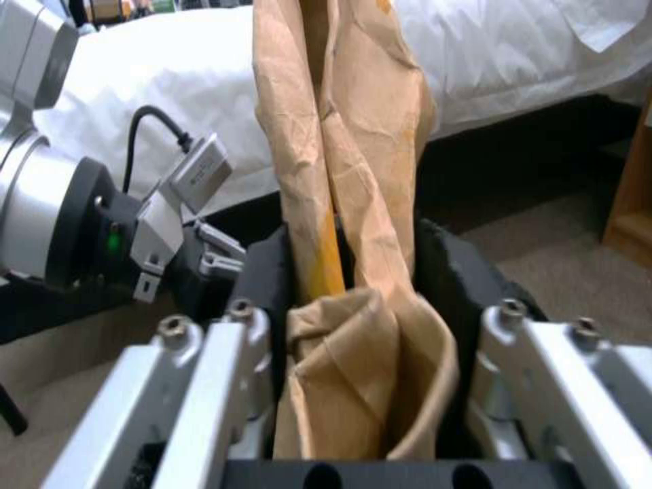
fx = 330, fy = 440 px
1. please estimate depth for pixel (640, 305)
Depth: 80.6 cm.
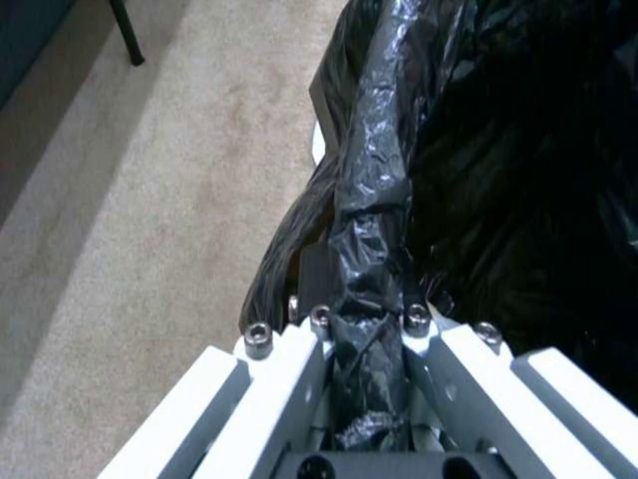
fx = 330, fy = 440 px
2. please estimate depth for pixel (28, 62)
Depth: 44.6 cm.
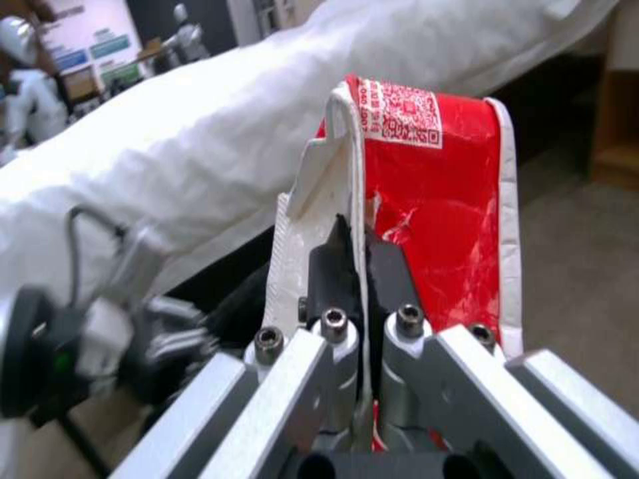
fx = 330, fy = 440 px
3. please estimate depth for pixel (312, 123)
Depth: 66.3 cm.
